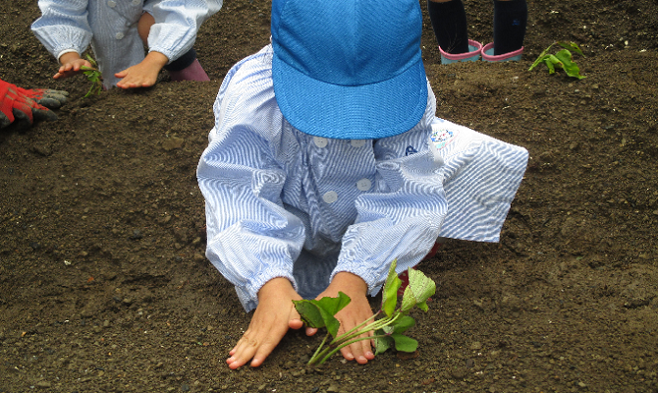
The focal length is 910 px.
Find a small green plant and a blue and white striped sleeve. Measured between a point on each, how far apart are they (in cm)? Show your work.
Small green plant: at (377, 323), depth ≈ 103.7 cm
Blue and white striped sleeve: at (246, 188), depth ≈ 114.3 cm
Difference in the image plane ≈ 22.2 cm
Depth difference = 114.3 − 103.7 = 10.6 cm
Straight-line distance = √(difference in the image plane² + depth difference²) = √(22.2² + 10.6²) = 24.6 cm
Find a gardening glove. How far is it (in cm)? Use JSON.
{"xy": [46, 96], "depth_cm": 162.8}
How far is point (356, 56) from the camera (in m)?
1.02
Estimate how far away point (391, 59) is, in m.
1.04
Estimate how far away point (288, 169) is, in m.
1.18
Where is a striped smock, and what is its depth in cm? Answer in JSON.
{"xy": [339, 193], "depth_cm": 119.7}
